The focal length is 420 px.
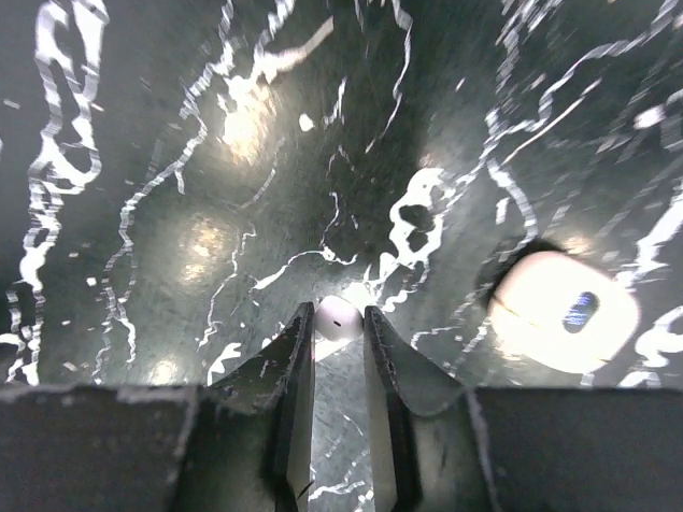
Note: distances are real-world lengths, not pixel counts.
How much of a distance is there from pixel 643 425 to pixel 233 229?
0.180 metres

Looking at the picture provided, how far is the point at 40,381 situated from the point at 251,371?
21.1 centimetres

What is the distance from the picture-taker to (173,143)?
18.5cm

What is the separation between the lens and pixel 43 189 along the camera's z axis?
19.8cm

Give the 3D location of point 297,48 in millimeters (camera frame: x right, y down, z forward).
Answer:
(-18, -83, 169)

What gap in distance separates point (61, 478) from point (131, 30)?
19.2cm

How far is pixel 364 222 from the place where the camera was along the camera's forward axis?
0.187 metres

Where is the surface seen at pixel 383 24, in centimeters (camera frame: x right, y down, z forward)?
(1.6, -9.0, 16.4)

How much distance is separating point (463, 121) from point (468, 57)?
0.024 meters

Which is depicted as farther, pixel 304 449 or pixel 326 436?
pixel 326 436

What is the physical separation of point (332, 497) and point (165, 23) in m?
0.249

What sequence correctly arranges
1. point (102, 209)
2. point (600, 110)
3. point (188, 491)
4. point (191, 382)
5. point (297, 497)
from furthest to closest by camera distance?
point (191, 382) > point (102, 209) > point (600, 110) > point (297, 497) > point (188, 491)

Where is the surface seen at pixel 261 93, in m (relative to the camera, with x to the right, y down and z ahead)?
(-0.033, -0.068, 0.176)

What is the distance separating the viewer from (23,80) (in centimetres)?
18.3

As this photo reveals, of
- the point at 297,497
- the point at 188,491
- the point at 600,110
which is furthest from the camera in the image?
the point at 600,110

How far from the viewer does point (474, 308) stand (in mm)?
194

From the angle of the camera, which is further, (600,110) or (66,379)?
(66,379)

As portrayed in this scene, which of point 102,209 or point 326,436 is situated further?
point 326,436

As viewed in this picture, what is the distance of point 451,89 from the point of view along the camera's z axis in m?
0.168

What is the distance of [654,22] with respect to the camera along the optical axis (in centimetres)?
15.4

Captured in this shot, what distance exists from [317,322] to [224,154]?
91 mm

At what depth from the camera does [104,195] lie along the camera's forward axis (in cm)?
19.5

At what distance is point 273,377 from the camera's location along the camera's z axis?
86mm
